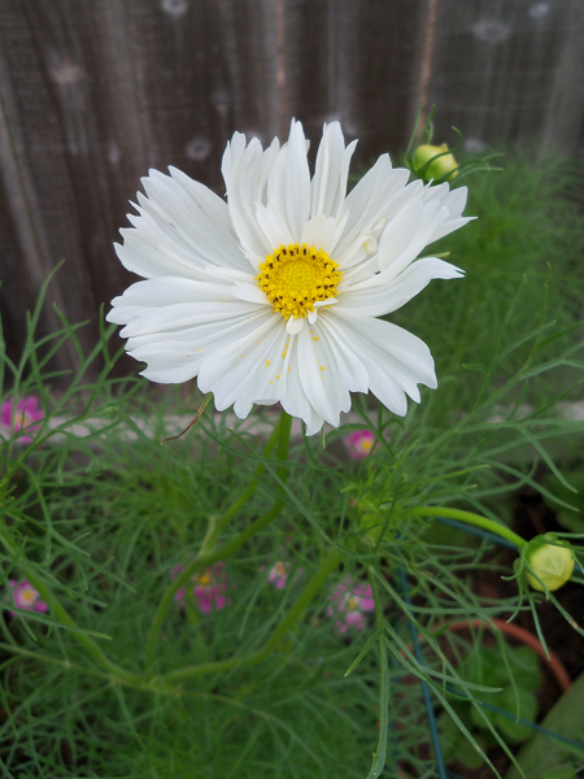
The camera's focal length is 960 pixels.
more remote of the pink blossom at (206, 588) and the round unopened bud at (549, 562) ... The pink blossom.
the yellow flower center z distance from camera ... 209 mm.
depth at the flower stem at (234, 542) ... 224 mm.
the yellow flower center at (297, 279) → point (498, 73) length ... 226 mm.
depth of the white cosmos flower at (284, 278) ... 209 mm.
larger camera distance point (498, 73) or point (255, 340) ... Point (498, 73).
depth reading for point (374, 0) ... 362 mm.
